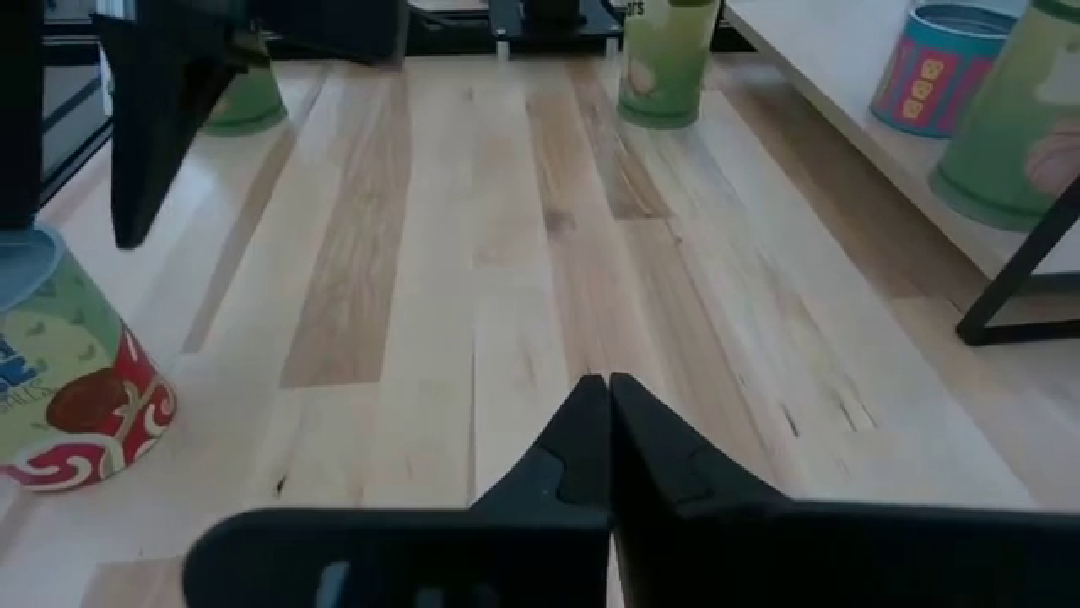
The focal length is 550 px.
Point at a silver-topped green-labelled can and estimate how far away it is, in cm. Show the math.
Pixel: (653, 85)
Edges: (623, 59), (704, 65)
Apparent span = √((704 - 623)² + (65 - 59)²) = 81 px
Real span ≈ 6.1 cm
Depth = focal length · real span / apparent span = 550 · 6.1 / 81 = 41.4 cm
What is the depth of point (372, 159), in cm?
40.3
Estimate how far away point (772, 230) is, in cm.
34.1
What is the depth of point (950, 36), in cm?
30.1
